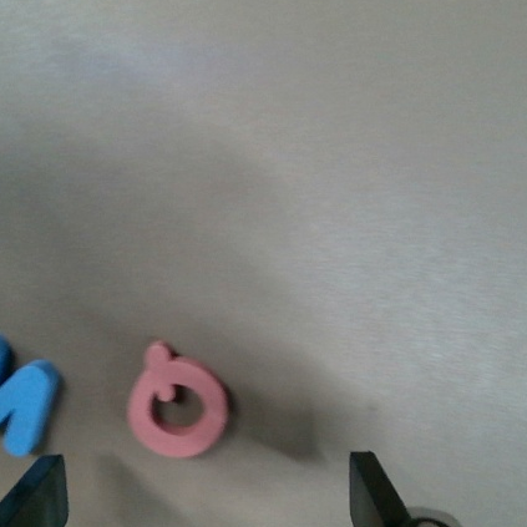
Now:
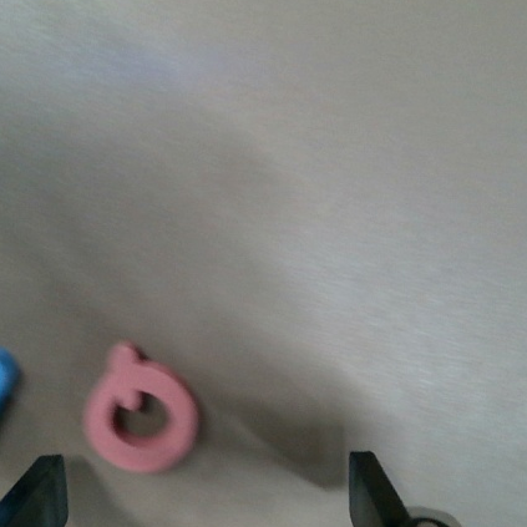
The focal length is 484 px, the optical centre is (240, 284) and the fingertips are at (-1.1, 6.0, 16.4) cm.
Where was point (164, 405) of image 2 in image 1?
[197, 395]
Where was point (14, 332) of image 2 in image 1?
[56, 344]
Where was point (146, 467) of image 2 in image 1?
[184, 453]
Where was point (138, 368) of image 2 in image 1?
[172, 363]
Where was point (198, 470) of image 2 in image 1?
[231, 453]
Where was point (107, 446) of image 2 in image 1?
[149, 436]
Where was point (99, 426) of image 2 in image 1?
[140, 419]
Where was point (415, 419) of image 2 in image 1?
[427, 391]
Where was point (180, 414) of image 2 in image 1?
[211, 403]
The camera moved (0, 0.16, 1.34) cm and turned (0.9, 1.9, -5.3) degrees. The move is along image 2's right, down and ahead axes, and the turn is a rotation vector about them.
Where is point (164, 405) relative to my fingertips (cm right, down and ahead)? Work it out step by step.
Same point in image 1: (197, 395)
Lens distortion: small
Without the rotation = (197, 395) rotated by (-0.9, -1.9, 5.3) degrees = (170, 398)
Disparity in y = 398 − 405 = -7 px, too small to triangulate
Depth ≈ 15.2 cm
Right of the camera = (x − centre x) × depth ÷ focal length = (164 − 240) × 15.2 ÷ 484 = -2.4 cm
Down from the camera = (y − centre y) × depth ÷ focal length = (405 − 284) × 15.2 ÷ 484 = 3.8 cm
From the fingertips = (right, down, depth) − fingertips = (-2.4, 3.8, 15.2) − (-1.1, 6.0, 16.4) = (-1.3, -2.2, -1.2) cm
Between the fingers? no
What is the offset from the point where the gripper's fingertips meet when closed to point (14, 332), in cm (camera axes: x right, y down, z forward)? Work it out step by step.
Same point in image 1: (56, 344)
Lens distortion: small
Without the rotation = (56, 344) rotated by (-0.9, -1.9, 5.3) degrees = (32, 334)
Disparity in x = 32 − 14 = 18 px
Pixels from centre = 32 − 240 = -208 px
Depth = (focal length × move right − pixels from centre × move ahead) ÷ disparity = (484 × 0 − (-208) × 1.34) ÷ 18 = (0 − (-278.72)) ÷ 18 = 278.72 ÷ 18 = 15.5 cm
Right of the camera = (x − centre x) × depth ÷ focal length = (14 − 240) × 15.5 ÷ 484 = -7.2 cm
Down from the camera = (y − centre y) × depth ÷ focal length = (332 − 284) × 15.5 ÷ 484 = 1.5 cm
From the fingertips = (right, down, depth) − fingertips = (-7.2, 1.5, 15.5) − (-1.1, 6.0, 16.4) = (-6.1, -4.5, -0.9) cm
Between the fingers? no
